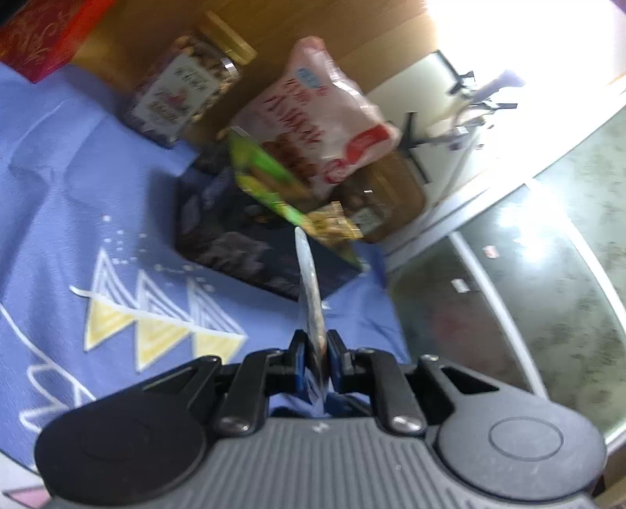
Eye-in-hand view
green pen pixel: no green pen in this image
sensor-to-spot at [116, 134] distance: 0.218 meters
the box near [242, 235] depth (from camera): 0.231 meters
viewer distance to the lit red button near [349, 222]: lit red button not visible
